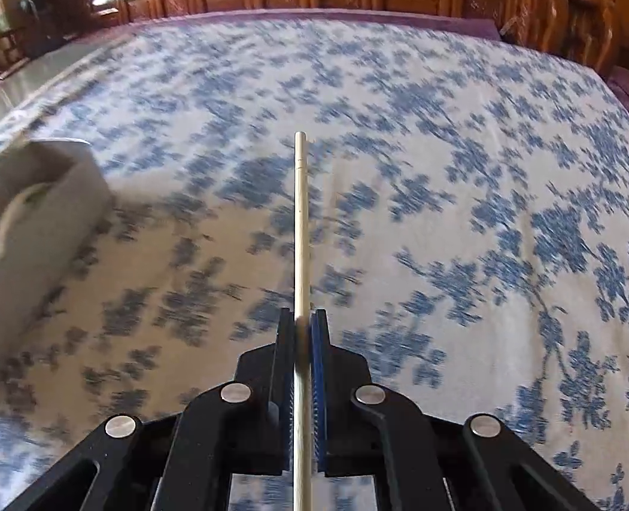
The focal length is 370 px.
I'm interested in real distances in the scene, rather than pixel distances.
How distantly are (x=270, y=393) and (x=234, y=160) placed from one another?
24.3cm

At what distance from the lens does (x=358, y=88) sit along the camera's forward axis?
1.211 ft

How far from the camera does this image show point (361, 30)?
520mm

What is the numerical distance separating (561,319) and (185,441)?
0.208 m

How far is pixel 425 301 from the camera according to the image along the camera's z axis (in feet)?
0.651

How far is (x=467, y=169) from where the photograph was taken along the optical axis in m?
0.271

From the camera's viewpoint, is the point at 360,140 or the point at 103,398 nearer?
the point at 103,398

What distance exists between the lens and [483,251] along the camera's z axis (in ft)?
0.716

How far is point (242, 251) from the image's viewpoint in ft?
0.753

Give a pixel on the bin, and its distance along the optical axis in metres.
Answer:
(23,258), 0.182 metres

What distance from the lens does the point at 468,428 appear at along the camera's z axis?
6.8 cm

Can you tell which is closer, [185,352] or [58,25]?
[185,352]

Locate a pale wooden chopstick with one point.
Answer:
(301, 216)

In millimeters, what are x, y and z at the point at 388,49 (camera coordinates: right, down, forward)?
(107, -288, 454)

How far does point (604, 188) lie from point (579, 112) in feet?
0.522

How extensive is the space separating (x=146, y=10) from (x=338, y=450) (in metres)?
1.772

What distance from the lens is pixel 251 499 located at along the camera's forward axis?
0.136 metres

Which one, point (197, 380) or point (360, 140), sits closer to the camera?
point (197, 380)

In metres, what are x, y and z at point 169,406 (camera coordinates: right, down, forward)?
(-0.072, 0.077, 0.165)
